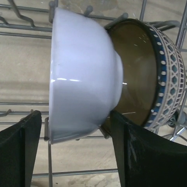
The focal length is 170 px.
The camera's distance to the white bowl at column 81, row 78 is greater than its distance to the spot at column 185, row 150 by 42 millimeters.
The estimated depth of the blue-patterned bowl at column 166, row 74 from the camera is 123 millimeters.
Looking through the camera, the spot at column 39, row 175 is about 308 millimeters away.
